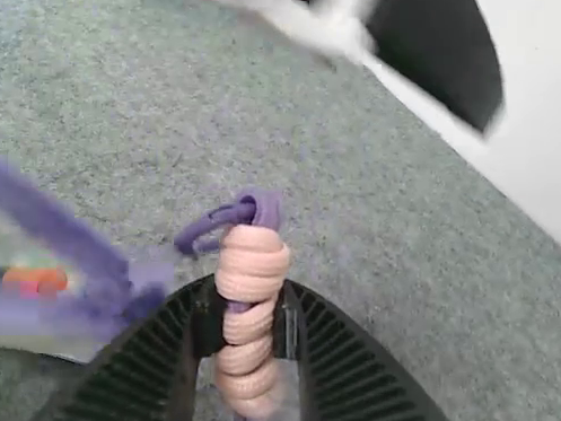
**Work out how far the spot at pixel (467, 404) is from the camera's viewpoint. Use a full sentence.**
Relative to the camera, the spot at pixel (467, 404) sits at a depth of 359 millimetres.

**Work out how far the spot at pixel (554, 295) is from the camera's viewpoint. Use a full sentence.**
Relative to the camera, the spot at pixel (554, 295) sits at a depth of 447 millimetres.

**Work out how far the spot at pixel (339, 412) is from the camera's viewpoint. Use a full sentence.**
Relative to the camera, the spot at pixel (339, 412) sits at a depth of 84 millimetres.

